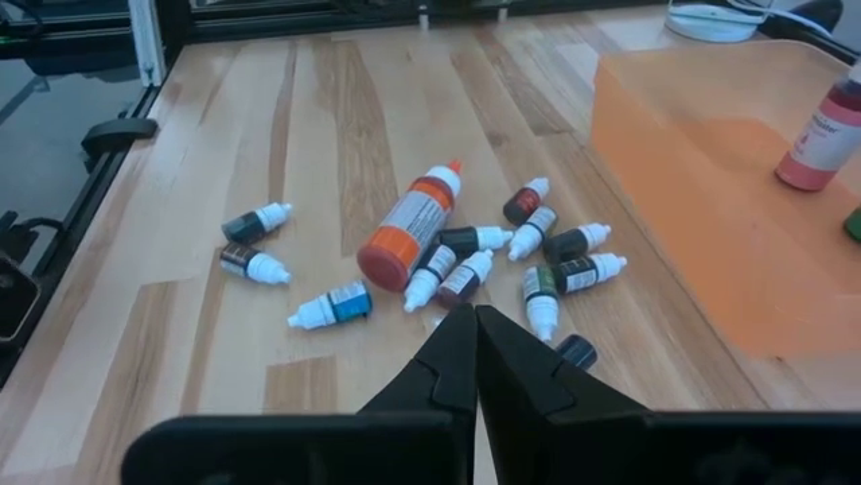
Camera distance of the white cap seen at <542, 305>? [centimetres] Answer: 24.7 cm
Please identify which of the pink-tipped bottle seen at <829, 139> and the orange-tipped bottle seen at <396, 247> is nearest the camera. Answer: the orange-tipped bottle
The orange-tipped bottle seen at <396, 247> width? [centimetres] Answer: 3.1 cm
